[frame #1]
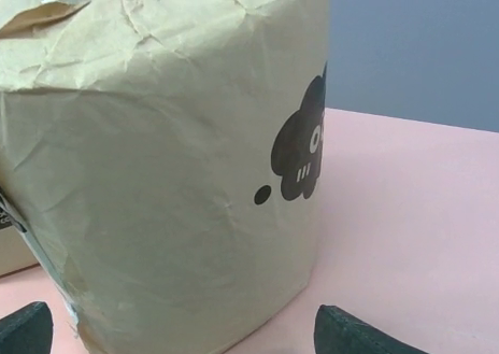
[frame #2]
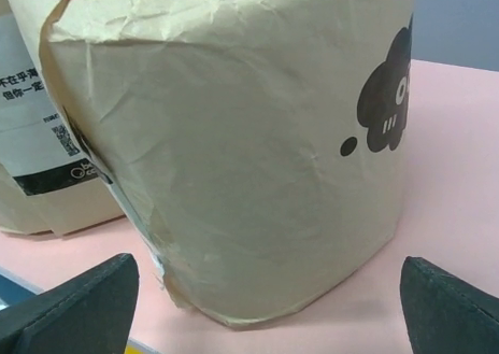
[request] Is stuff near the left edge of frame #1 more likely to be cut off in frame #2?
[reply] no
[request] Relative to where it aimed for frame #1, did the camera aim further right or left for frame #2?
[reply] left
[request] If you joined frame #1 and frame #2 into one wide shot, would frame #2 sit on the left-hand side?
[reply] yes
